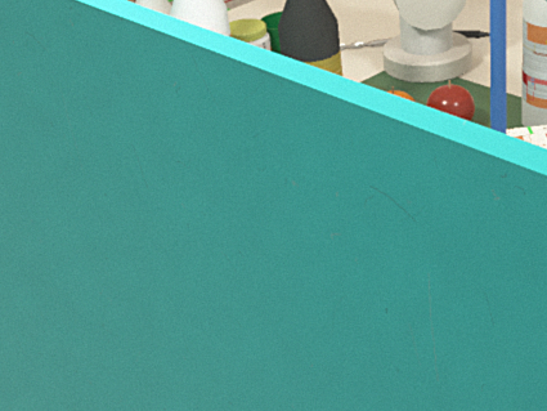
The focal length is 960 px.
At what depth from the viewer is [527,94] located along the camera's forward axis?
1.253 m

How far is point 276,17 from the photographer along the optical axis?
1555 mm

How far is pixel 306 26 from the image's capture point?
3.804ft

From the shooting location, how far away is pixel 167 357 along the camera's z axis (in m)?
0.852

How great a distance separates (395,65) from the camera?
1.446 meters

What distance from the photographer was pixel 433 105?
127.4 cm

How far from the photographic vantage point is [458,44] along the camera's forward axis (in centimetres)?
146.4

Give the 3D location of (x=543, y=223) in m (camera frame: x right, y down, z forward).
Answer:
(0.123, 0.008, 0.430)

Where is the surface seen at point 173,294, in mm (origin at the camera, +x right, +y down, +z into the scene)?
(-81, 71, 786)

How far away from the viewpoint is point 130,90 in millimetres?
691

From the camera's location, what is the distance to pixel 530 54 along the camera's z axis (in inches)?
47.87
